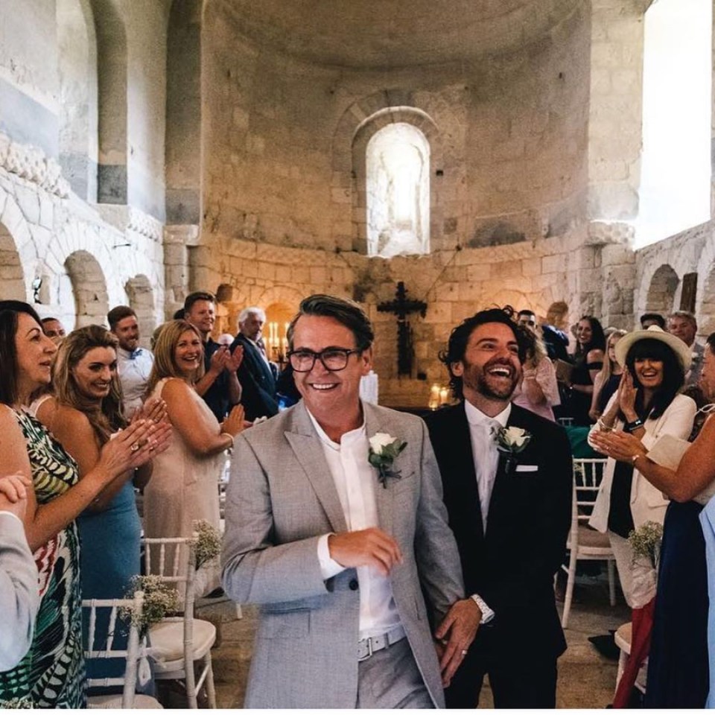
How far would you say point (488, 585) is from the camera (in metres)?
1.79

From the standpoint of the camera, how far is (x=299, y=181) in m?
11.0

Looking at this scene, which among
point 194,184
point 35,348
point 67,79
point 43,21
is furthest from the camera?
point 194,184

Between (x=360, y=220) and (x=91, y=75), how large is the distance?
16.4 ft

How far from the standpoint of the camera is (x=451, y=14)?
1053 cm

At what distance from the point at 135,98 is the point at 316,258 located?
393 cm

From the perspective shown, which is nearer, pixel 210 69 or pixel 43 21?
pixel 43 21

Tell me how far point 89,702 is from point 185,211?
7792mm

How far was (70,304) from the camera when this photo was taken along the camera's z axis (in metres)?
6.82

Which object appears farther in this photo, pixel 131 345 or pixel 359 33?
pixel 359 33

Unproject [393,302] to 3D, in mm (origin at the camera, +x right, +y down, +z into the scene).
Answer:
(608, -934, 11062)

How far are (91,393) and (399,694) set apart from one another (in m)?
1.46

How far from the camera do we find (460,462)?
1.97 m

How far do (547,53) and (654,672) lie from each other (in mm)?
9780

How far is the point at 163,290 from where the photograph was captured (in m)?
8.77

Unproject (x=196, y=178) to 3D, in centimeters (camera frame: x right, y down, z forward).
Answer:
(-219, -245, 897)

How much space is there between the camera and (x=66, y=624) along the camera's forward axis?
1673mm

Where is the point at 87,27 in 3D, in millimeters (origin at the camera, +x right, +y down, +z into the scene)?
(-3093, -3776, 7527)

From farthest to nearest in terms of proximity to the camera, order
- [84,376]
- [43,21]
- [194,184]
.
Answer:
[194,184]
[43,21]
[84,376]

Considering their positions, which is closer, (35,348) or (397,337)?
(35,348)

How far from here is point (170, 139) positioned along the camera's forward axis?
8945 mm

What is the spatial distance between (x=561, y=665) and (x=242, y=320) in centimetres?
329

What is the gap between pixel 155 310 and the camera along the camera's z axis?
8.33 m
